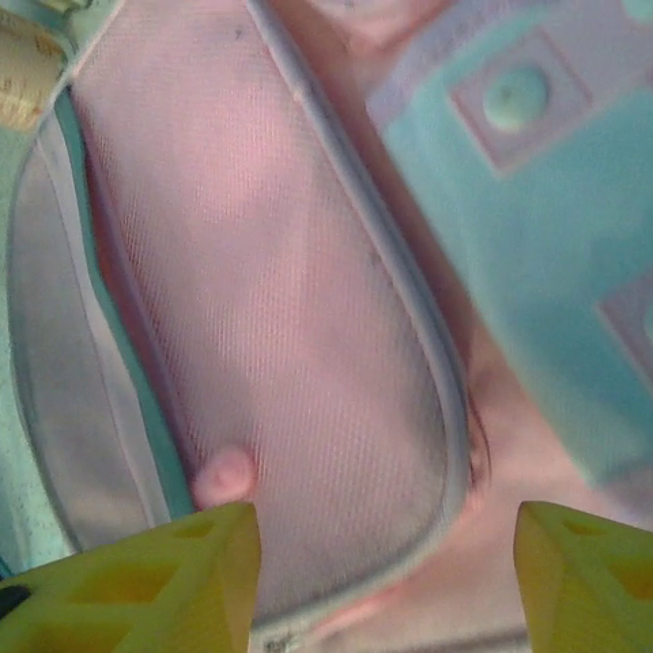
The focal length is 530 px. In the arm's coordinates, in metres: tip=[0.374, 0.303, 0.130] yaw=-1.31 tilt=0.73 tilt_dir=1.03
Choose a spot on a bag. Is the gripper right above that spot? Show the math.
Bag: pixel (230, 325)
Going straight down, the gripper lands at: (452, 493)
Offset right in the image ~ -0.074 m
Offset up in the image ~ 0.040 m
Image right, in the arm's axes = (cos(yaw), sin(yaw)) = (cos(-1.31), sin(-1.31)) = (0.258, -0.966)
Image up, in the arm's axes = (-sin(yaw), cos(yaw)) = (0.966, 0.258)
Move = offset right * image right + offset up * image up = -0.074 * (0.258, -0.966) + 0.040 * (0.966, 0.258) = (0.020, 0.082) m
New position = tip + move = (0.374, 0.303) + (0.020, 0.082) = (0.394, 0.385) m
Length of the move = sqrt(0.020**2 + 0.082**2) = 0.084 m
Lined up (within 0.02 m)? 0.084 >= 0.02, so no
